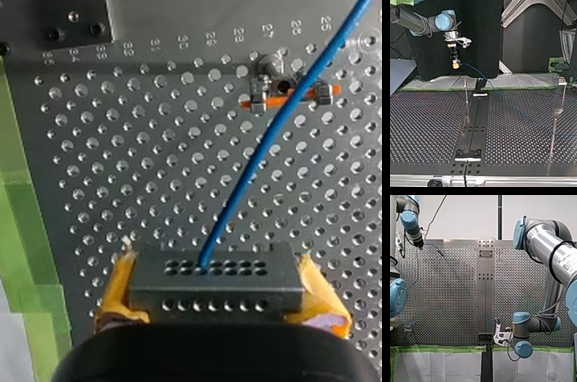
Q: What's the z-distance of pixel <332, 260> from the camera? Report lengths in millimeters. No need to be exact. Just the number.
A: 391
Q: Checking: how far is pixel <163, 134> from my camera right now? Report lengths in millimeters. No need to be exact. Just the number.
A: 368
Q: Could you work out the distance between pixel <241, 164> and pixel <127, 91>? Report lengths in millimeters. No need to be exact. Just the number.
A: 102
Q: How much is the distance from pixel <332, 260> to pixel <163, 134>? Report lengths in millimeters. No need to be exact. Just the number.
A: 172
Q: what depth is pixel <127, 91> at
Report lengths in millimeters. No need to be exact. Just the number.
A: 360
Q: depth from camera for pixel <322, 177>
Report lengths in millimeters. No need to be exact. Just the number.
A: 366
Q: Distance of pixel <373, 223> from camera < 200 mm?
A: no
